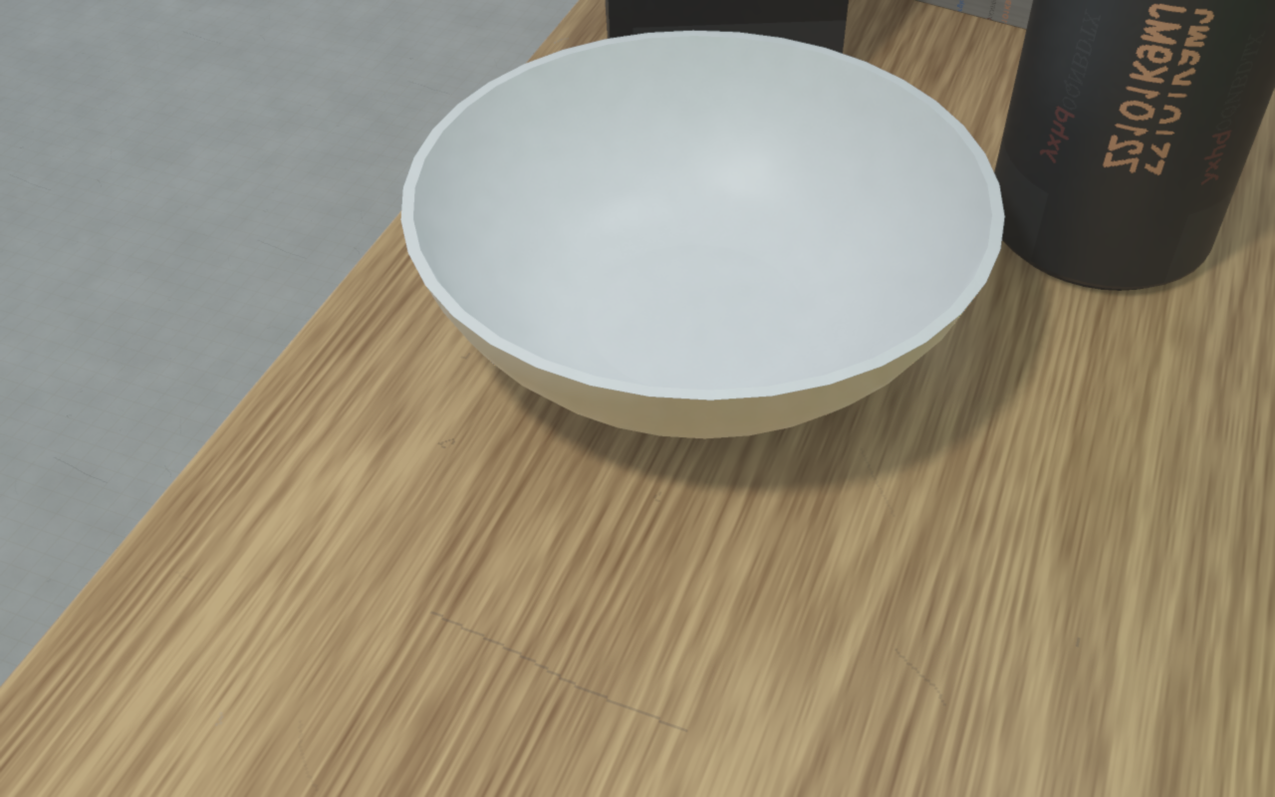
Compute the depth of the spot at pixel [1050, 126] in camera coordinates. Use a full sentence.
The spot at pixel [1050, 126] appears at a camera distance of 13.9 in.

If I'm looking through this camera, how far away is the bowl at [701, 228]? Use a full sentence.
The bowl at [701, 228] is at a depth of 15.5 in.

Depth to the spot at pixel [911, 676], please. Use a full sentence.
The camera sees the spot at pixel [911, 676] at a depth of 11.4 in.

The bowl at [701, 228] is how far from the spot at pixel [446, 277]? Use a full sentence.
Measured point to point, the spot at pixel [446, 277] and the bowl at [701, 228] are 3.6 in apart.

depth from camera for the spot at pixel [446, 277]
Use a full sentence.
The camera sees the spot at pixel [446, 277] at a depth of 13.2 in.

